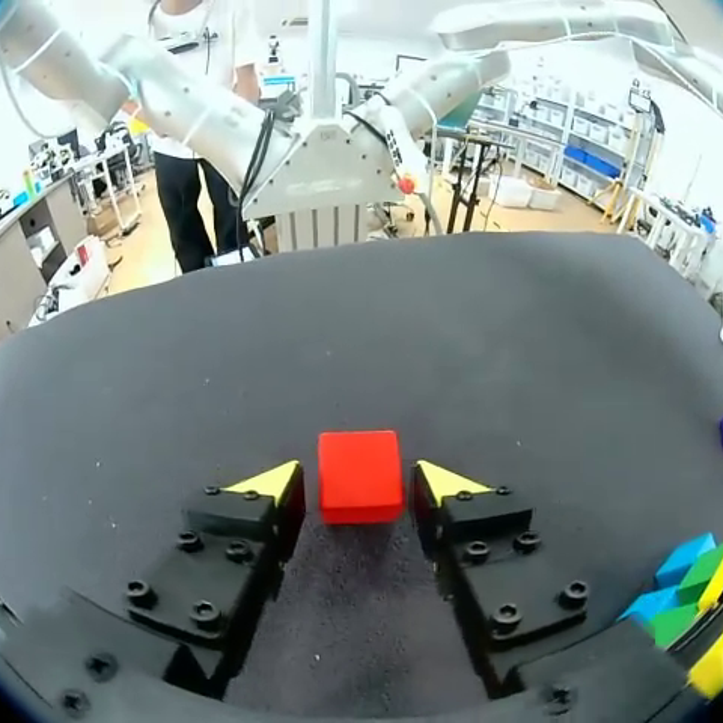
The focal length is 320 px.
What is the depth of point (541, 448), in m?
0.146
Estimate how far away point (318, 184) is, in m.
0.467
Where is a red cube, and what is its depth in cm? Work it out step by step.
Position in the image: (362, 473)
Edge pixels: (320, 479), (402, 476)
Apparent span = √((402 - 320)² + (479 - 476)²) = 82 px
Physical span ≈ 2.8 cm
Depth = focal length · physical span / apparent span = 320 · 2.8 / 82 = 10.9 cm
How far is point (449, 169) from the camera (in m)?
3.044
